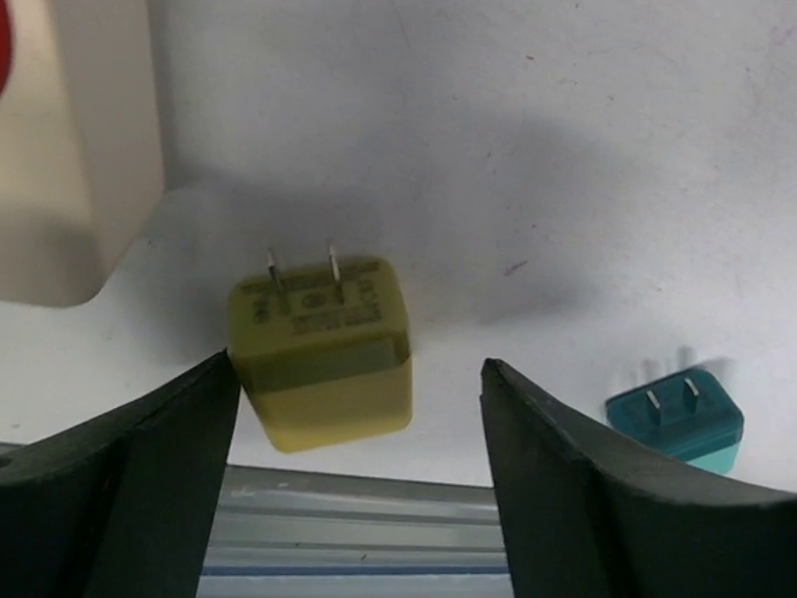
With one ping from a sonar on the camera, would it pick up the echo off the yellow two-pin plug seen at (320, 347) before the one off the white power strip seen at (46, 170)? no
Compared with the yellow two-pin plug seen at (320, 347), does the white power strip seen at (46, 170) need the focus ring turned more toward infinity? no
In image pixel coordinates, with x growing rightward, does the yellow two-pin plug seen at (320, 347) have a larger x value than the white power strip seen at (46, 170)? yes
If the white power strip seen at (46, 170) were moved slightly rightward in the frame, would it get farther from the yellow two-pin plug seen at (320, 347) in the image? no
